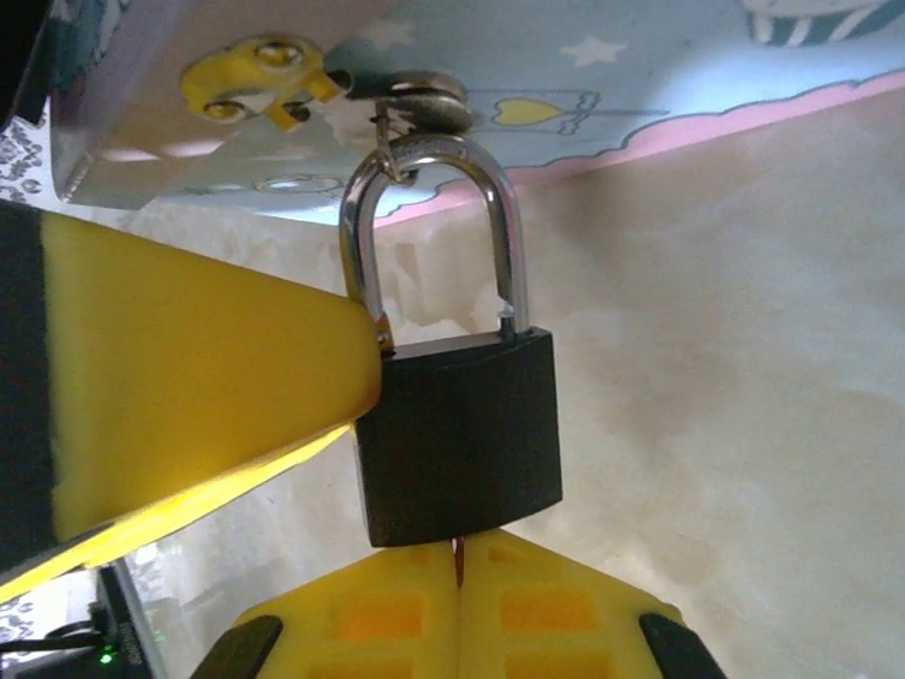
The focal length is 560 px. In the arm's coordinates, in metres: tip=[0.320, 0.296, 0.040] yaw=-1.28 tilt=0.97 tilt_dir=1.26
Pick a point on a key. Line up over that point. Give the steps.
Key: pixel (460, 559)
Spot straight below the gripper: (560, 525)
Gap right in the image ≈ 0.012 m (as if seen from straight overhead; perspective puts the point's pixel left of the landing spot)
Gap up in the image ≈ 0.005 m (as if seen from straight overhead; perspective puts the point's pixel below the landing spot)
Image right, in the arm's axes = (cos(yaw), sin(yaw)) = (cos(-1.28), sin(-1.28)) = (0.287, -0.958)
Image up, in the arm's axes = (-sin(yaw), cos(yaw)) = (0.958, 0.287)
Move = gap right × image right + gap up × image up = 0.012 × (0.287, -0.958) + 0.005 × (0.958, 0.287) = (0.008, -0.010) m
Target = tip + move = (0.320, 0.296) + (0.008, -0.010) = (0.328, 0.286) m
Distance to move = √(0.008² + (-0.010)²) = 0.013 m
Already lined up (within 0.02 m)? 0.013 < 0.02, so yes
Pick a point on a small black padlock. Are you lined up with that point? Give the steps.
Small black padlock: pixel (460, 437)
Spot straight below the gripper: (560, 525)
Gap right in the image ≈ 0.011 m (as if seen from straight overhead; perspective puts the point's pixel left of the landing spot)
Gap up in the image ≈ 0.022 m
Image right, in the arm's axes = (cos(yaw), sin(yaw)) = (cos(-1.28), sin(-1.28)) = (0.287, -0.958)
Image up, in the arm's axes = (-sin(yaw), cos(yaw)) = (0.958, 0.287)
Move = gap right × image right + gap up × image up = 0.011 × (0.287, -0.958) + 0.022 × (0.958, 0.287) = (0.024, -0.004) m
Target = tip + move = (0.320, 0.296) + (0.024, -0.004) = (0.344, 0.292) m
Distance to move = √(0.024² + (-0.004)²) = 0.024 m
Lined up (within 0.02 m)? 0.024 ≥ 0.02, so no
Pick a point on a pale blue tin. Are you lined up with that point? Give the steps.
Pale blue tin: pixel (608, 85)
Spot straight below the gripper: (560, 525)
Gap right in the image ≈ 0.034 m
Gap up in the image ≈ 0.067 m
Image right, in the arm's axes = (cos(yaw), sin(yaw)) = (cos(-1.28), sin(-1.28)) = (0.287, -0.958)
Image up, in the arm's axes = (-sin(yaw), cos(yaw)) = (0.958, 0.287)
Move = gap right × image right + gap up × image up = 0.034 × (0.287, -0.958) + 0.067 × (0.958, 0.287) = (0.074, -0.013) m
Target = tip + move = (0.320, 0.296) + (0.074, -0.013) = (0.394, 0.283) m
Distance to move = √(0.074² + (-0.013)²) = 0.075 m
Lined up (within 0.02 m)? 0.075 ≥ 0.02, so no
